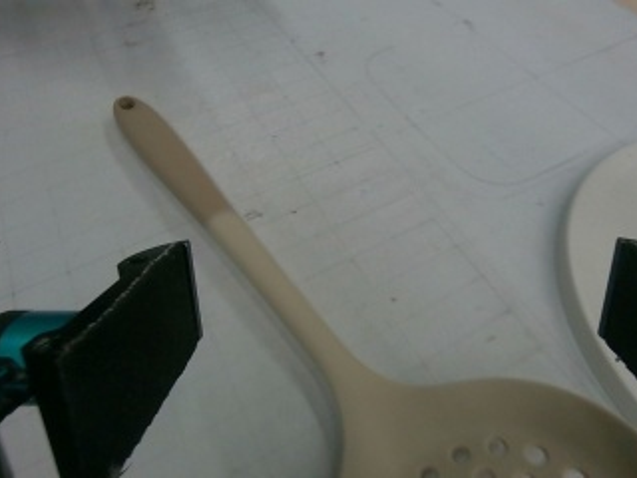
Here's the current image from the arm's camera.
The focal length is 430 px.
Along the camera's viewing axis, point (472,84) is 27.6 centimeters out.
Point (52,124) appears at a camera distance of 27.1 centimeters.
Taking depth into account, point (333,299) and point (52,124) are 20.7 centimeters apart.
